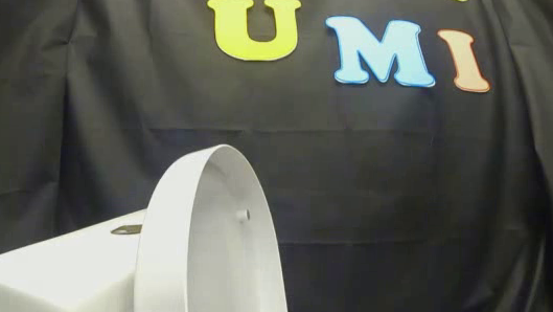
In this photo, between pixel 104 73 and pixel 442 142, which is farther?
pixel 442 142

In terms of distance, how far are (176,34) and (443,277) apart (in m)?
1.423

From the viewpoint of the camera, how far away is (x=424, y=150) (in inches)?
46.73

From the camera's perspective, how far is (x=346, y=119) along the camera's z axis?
1.188m

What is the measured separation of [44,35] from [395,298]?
62.57 inches

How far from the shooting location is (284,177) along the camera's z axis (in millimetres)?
1125

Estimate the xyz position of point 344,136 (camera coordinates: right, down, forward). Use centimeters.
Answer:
(23.5, -8.1, 117.2)

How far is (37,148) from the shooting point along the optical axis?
0.811m

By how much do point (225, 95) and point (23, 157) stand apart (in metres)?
0.685

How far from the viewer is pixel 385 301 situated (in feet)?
3.588

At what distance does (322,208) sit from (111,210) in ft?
2.235

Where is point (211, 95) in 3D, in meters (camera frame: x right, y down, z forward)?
(-0.211, -0.239, 1.143)

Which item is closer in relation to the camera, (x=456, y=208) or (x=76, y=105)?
(x=76, y=105)

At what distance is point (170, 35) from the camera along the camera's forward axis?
44.80 inches

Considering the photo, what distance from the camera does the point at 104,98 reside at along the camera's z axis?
101.0 centimetres

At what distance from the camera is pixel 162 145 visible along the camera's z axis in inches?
42.17

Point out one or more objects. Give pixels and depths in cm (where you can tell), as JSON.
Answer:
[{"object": "toilet lid", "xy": [210, 258]}, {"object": "white tank", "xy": [47, 287], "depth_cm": 13.1}]

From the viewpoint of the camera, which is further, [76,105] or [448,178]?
[448,178]
